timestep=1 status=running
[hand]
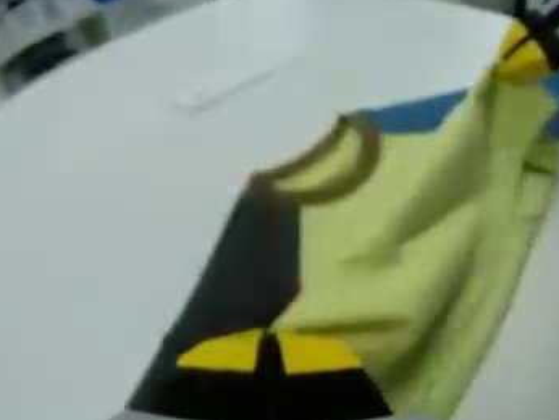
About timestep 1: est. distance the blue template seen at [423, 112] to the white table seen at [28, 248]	429mm
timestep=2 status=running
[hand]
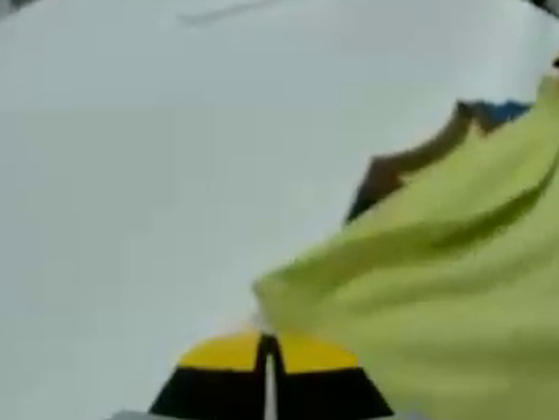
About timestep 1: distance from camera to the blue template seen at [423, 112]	334mm
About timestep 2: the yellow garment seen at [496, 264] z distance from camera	170mm
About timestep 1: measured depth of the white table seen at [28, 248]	269mm
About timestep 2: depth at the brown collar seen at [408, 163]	216mm
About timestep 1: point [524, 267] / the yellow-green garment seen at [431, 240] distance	78mm
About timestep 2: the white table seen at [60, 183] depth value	214mm
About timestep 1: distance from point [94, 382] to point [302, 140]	270mm
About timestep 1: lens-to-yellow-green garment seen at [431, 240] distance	204mm
